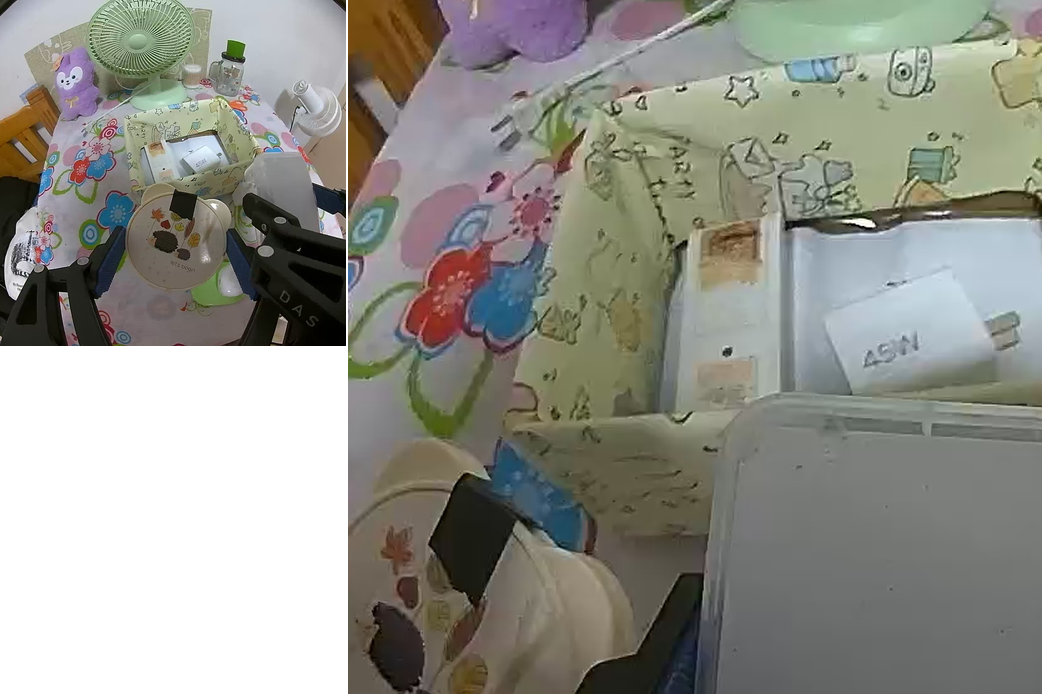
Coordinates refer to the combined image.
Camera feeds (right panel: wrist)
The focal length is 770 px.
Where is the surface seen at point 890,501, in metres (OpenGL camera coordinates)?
(0.026, -0.021, -0.098)

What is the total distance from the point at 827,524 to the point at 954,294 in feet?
0.68

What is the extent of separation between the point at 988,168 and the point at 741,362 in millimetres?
135

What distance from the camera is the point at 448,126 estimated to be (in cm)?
53.9

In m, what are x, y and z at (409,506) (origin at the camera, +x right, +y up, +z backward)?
(-0.062, -0.032, -0.153)

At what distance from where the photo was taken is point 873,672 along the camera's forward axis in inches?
3.60

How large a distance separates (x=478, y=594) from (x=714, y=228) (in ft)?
0.79

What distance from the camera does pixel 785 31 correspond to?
1.486 feet

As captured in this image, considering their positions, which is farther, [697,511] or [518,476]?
[518,476]

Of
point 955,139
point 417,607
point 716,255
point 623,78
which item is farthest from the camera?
point 623,78

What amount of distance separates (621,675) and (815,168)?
266 millimetres

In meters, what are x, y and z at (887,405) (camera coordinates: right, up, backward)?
(0.026, -0.008, -0.103)

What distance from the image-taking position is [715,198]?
13.65 inches

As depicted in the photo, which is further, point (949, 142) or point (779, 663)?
point (949, 142)

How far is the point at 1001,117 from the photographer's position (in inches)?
11.30

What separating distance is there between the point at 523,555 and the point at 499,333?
27.9cm

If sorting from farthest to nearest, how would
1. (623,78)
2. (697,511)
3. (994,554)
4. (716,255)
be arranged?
(623,78), (716,255), (697,511), (994,554)

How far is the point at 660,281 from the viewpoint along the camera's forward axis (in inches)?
13.82

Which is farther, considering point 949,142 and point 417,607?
point 949,142

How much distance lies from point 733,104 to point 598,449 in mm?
153

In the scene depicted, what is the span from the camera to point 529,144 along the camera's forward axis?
1.606 feet

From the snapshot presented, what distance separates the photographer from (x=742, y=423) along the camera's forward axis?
10.9cm

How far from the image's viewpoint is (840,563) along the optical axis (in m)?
0.10
